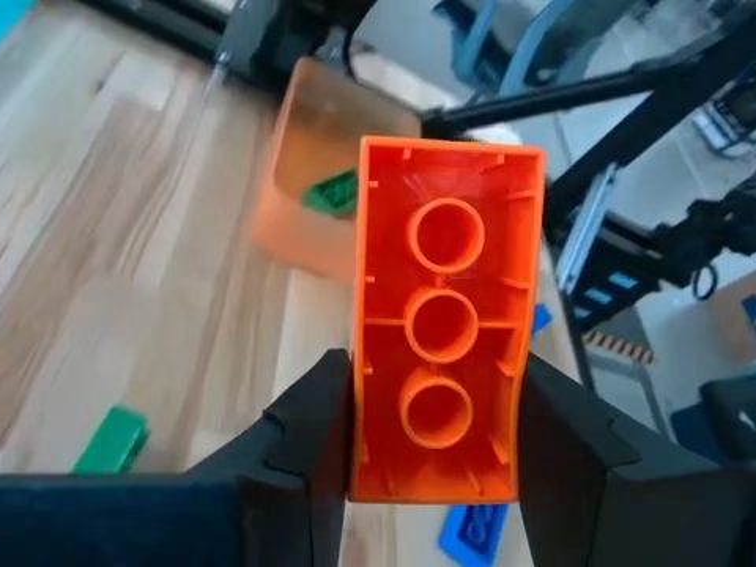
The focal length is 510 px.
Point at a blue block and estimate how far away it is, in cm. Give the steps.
Location: (474, 525)
Opposite edges: (445, 524), (498, 538)
Size in the image = √((498 − 445)² + (538 − 524)²) = 55 px
Actual size ≈ 3.9 cm
Depth = focal length × actual size ÷ size in the image = 510 × 3.9 ÷ 55 = 36.2 cm
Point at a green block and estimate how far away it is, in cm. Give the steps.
Location: (117, 440)
Opposite edges: (93, 434), (134, 458)
Size in the image = √((134 − 93)² + (458 − 434)²) = 48 px
Actual size ≈ 2.3 cm
Depth = focal length × actual size ÷ size in the image = 510 × 2.3 ÷ 48 = 24.4 cm
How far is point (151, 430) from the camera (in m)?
0.294
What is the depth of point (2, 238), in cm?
30.8
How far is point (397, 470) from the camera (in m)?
0.096
